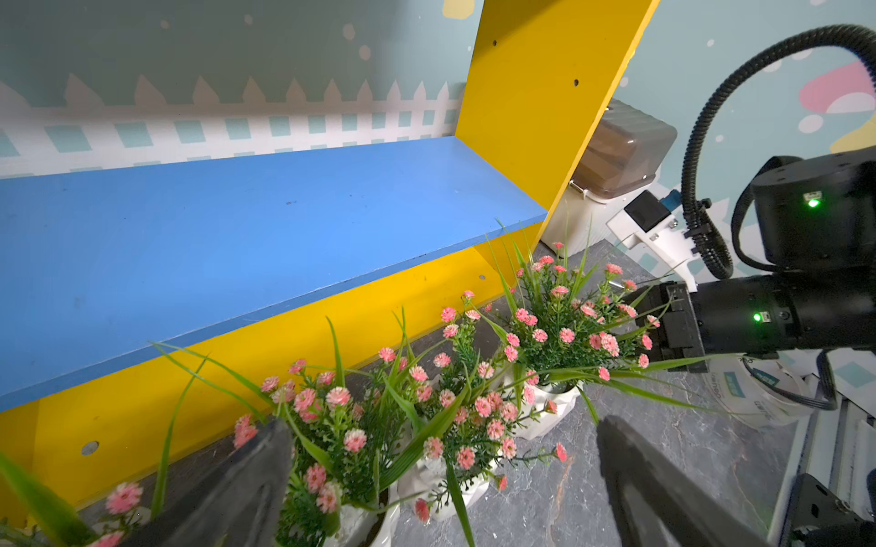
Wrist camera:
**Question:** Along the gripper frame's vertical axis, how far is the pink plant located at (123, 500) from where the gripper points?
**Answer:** Down 5.5 cm.

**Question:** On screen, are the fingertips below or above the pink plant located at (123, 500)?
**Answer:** Above.

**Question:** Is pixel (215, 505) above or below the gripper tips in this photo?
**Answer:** Below.

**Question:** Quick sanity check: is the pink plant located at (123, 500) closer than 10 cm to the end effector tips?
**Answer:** No.

